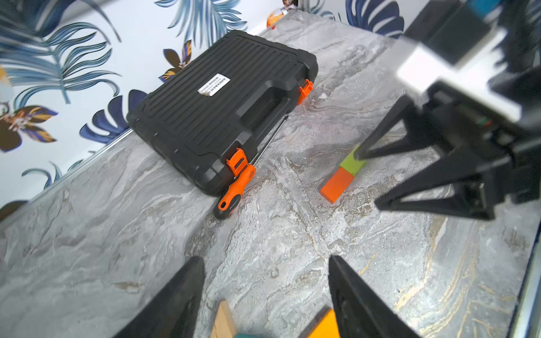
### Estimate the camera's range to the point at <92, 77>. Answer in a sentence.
From the viewpoint of this photo, the point at <92, 77> is 41.9 cm away.

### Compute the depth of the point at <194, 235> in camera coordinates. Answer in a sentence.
The z-distance from the camera to the point at <194, 235> is 33.4 cm.

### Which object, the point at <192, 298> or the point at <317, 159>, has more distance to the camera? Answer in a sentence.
Of the point at <192, 298> and the point at <317, 159>, the camera is farther from the point at <317, 159>.

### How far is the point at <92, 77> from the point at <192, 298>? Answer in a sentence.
The actual distance between the point at <92, 77> and the point at <192, 298> is close to 53.9 cm.

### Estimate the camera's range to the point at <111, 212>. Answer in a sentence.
The distance from the camera to the point at <111, 212> is 37.8 cm.

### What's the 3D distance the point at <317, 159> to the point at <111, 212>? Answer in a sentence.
The segment joining the point at <317, 159> and the point at <111, 212> has a length of 42.5 cm.

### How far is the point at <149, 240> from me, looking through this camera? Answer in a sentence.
The point at <149, 240> appears at a camera distance of 34.0 cm.

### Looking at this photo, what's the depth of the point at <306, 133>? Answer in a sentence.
The camera sees the point at <306, 133> at a depth of 41.0 cm.

